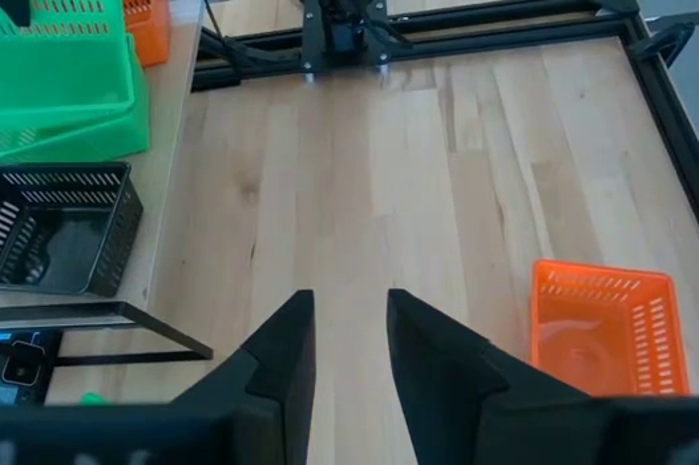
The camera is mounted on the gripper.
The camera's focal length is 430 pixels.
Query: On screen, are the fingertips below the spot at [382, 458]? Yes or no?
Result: no
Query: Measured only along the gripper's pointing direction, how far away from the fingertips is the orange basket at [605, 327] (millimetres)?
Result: 262 mm
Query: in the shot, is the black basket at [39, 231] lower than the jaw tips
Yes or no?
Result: no
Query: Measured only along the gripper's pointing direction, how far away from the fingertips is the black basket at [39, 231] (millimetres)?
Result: 303 mm
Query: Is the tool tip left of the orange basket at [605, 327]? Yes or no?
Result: yes
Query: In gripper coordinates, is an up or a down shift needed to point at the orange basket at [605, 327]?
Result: down
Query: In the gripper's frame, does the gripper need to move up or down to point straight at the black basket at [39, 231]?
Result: down
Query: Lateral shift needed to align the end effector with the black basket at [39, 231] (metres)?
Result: 0.286 m left
